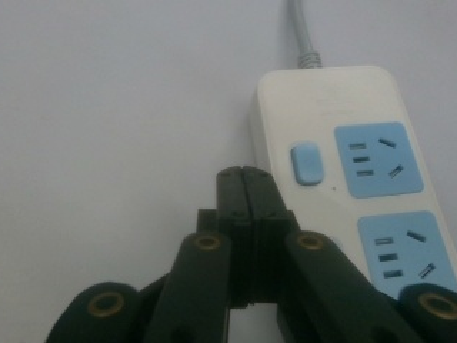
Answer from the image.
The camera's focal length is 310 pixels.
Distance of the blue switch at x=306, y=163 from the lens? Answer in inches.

5

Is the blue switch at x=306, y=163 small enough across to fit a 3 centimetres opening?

yes

